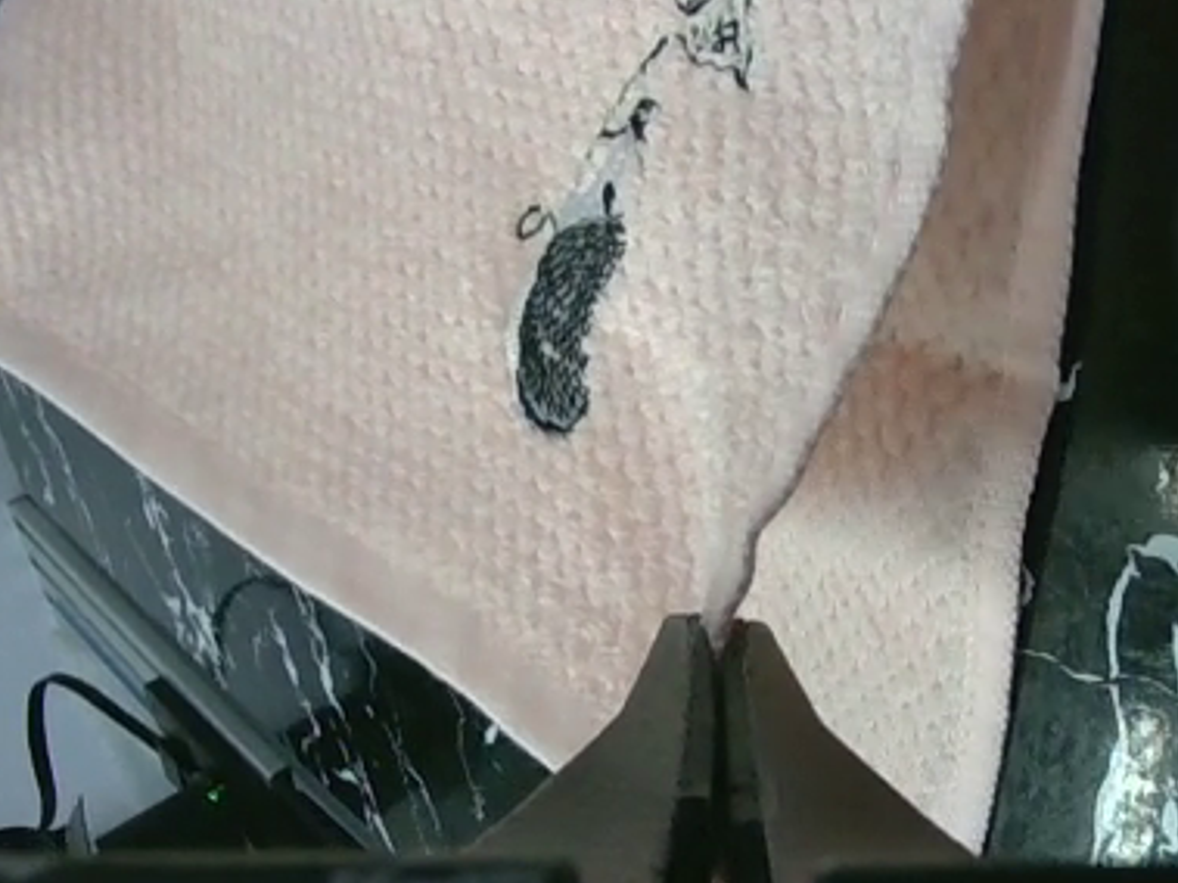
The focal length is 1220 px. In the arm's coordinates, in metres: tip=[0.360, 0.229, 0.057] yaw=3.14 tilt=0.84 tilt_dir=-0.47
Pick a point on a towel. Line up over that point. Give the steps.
Towel: pixel (452, 141)
Going straight down, the gripper lands at: (947, 502)
Gap right in the picture ≈ -0.090 m
Gap up in the picture ≈ 0.040 m
Picture right, in the arm's axes = (cos(yaw), sin(yaw)) = (cos(3.14), sin(3.14)) = (-1.000, 0.002)
Picture up, in the arm's axes = (-sin(yaw), cos(yaw)) = (-0.002, -1.000)
Move = gap right × picture right + gap up × picture up = -0.090 × (-1.000, 0.002) + 0.040 × (-0.002, -1.000) = (0.090, -0.040) m
Goal = tip + move = (0.360, 0.229) + (0.090, -0.040) = (0.450, 0.189) m
Length of the move = √(0.090² + (-0.040)²) = 0.098 m
Lined up before moving (within 0.02 m)? 0.098 ≥ 0.02, so no
